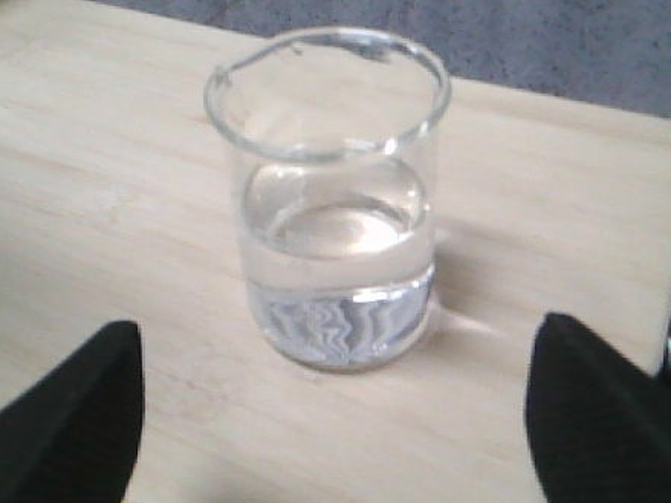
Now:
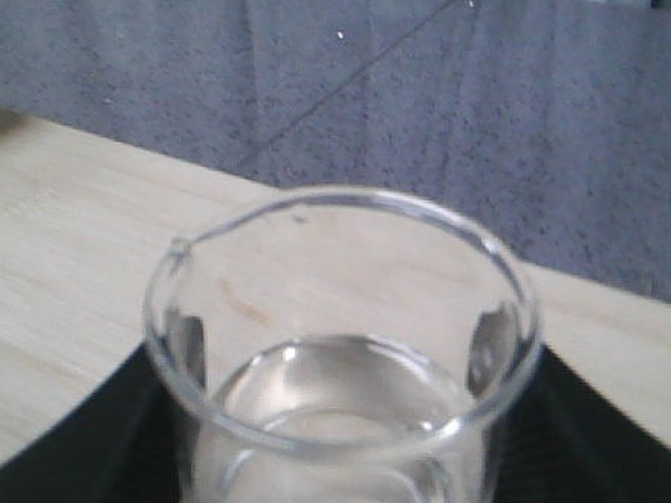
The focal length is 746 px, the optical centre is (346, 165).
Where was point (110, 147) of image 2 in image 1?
[89, 7]
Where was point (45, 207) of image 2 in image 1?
[38, 54]
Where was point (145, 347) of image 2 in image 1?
on the gripper
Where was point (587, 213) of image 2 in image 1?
[508, 44]
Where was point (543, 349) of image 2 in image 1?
on the gripper
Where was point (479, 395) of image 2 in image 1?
moved
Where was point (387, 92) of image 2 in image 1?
out of view
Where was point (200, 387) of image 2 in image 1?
moved
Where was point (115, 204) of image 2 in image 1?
[99, 50]
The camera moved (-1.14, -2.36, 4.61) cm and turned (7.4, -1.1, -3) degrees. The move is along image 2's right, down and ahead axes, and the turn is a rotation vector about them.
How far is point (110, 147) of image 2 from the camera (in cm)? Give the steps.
In image 1: (89, 7)
Lens distortion: small
Corrected for the turn = (89, 7) rotated by (-7.4, 1.1, 3) degrees = (116, 94)
Disparity in y = 94 - 147 = -53 px
Pixels from centre = 94 - 165 = -71 px
Depth = (focal length · move down - pixels from centre · move ahead) / disparity = (746 · (-2.36) - (-71) · 4.61) / (-53) = (-1760.56 - (-327.31)) / (-53) = -1433.25 / (-53) = 27.0 cm
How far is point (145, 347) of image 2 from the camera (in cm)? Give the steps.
In image 1: it moves with the camera, so can't triangulate
Depth by eye ≈ 10.1 cm
